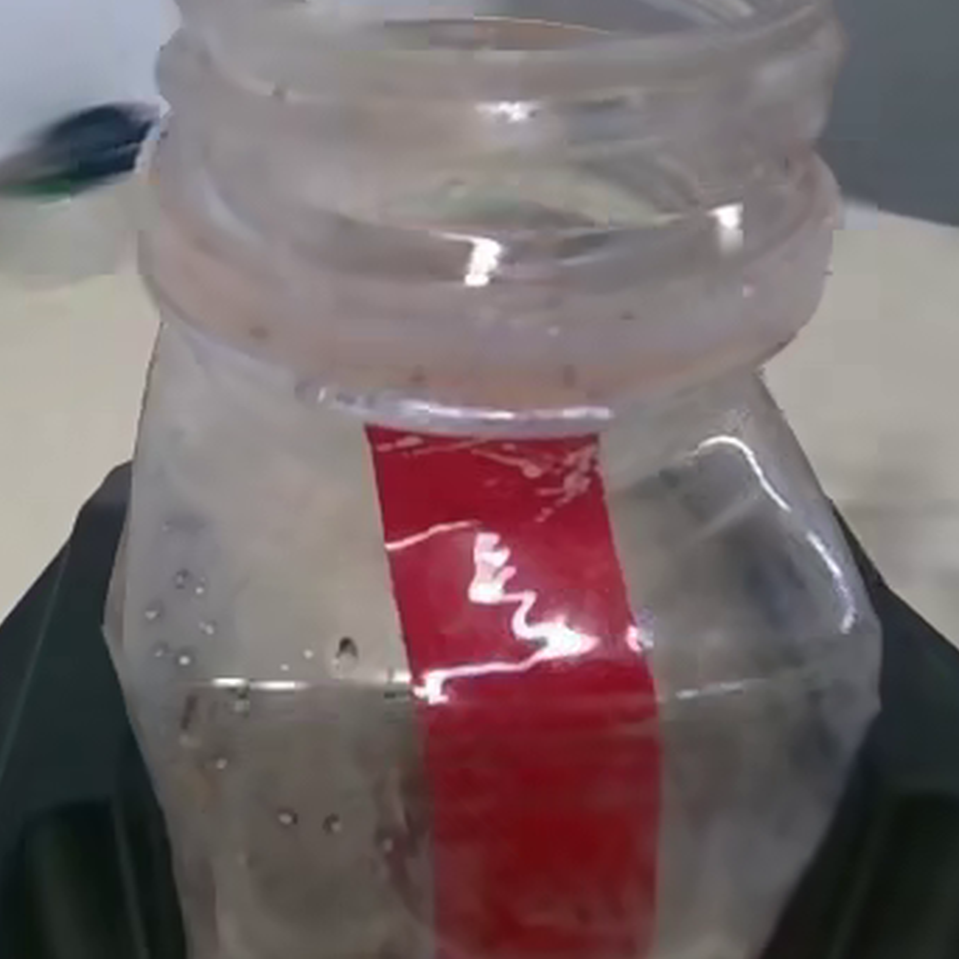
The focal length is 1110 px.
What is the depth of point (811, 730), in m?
0.060
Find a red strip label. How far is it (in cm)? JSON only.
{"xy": [536, 694], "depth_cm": 5.8}
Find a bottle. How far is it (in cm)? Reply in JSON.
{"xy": [492, 629], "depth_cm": 6.0}
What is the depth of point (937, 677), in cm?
6.7
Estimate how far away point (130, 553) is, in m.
0.069
